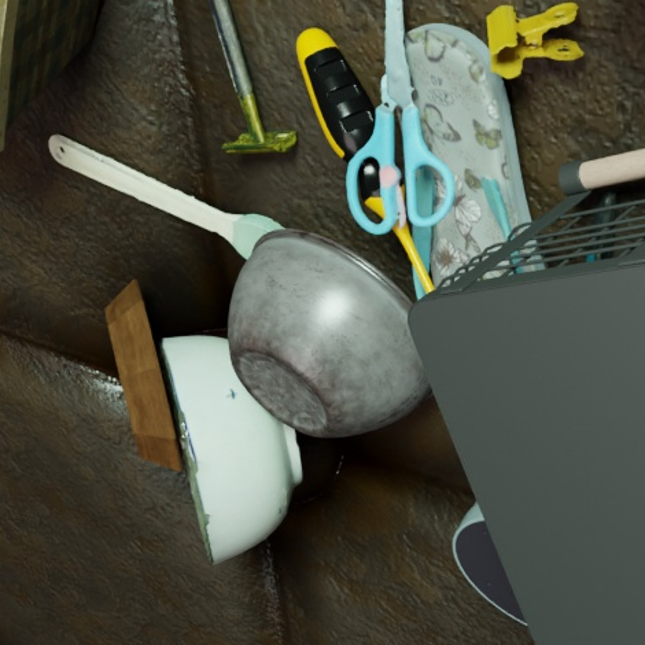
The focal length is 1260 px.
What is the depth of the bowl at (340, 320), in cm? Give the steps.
Opposite edges: (324, 237), (324, 438)
Real span across the line of sight: about 12.2 cm
Span in the image = 438 - 237 = 201 px
Depth = focal length * real span / span in the image = 1260 * 12.2 / 201 = 76.5 cm
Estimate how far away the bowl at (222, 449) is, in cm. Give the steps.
Opposite edges: (202, 335), (245, 552)
Real span across the line of sight: about 14.8 cm
Span in the image = sqrt((245 - 202)^2 + (552 - 335)^2) = 221 px
Depth = focal length * real span / span in the image = 1260 * 14.8 / 221 = 84.4 cm
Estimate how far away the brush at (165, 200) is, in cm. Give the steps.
Opposite edges: (49, 137), (282, 229)
Real span across the line of sight: about 16.4 cm
Span in the image = sqrt((282 - 49)^2 + (229 - 137)^2) = 251 px
Depth = focal length * real span / span in the image = 1260 * 16.4 / 251 = 82.3 cm
